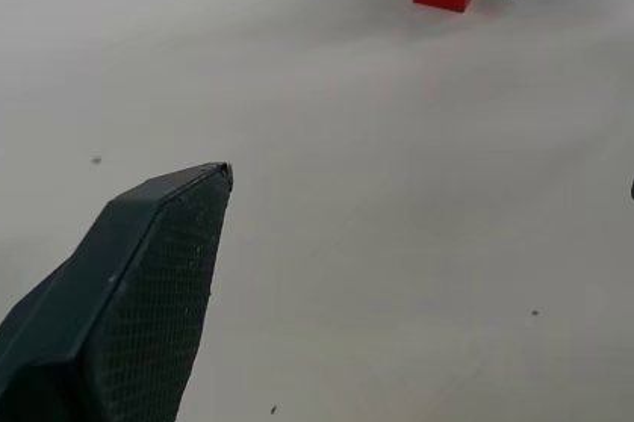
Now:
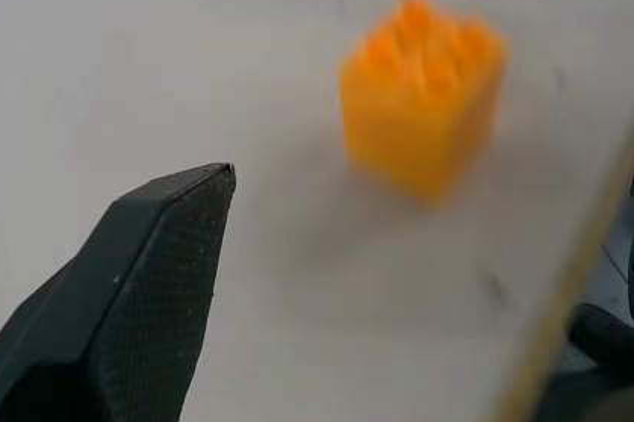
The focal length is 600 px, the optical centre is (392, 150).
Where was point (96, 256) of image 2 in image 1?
on the gripper
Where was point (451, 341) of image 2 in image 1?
out of view
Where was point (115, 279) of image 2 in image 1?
on the gripper
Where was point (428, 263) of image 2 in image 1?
out of view
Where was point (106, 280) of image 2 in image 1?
on the gripper
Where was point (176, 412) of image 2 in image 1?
on the gripper
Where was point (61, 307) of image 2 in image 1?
on the gripper
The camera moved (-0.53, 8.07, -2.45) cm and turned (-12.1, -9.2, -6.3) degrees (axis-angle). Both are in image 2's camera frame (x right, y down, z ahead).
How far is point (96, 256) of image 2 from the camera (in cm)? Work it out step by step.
Match in image 1: it moves with the camera, so can't triangulate
Depth by eye ≈ 6.7 cm
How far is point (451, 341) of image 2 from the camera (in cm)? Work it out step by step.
Match in image 1: out of view, so can't triangulate
Depth by eye ≈ 12.9 cm
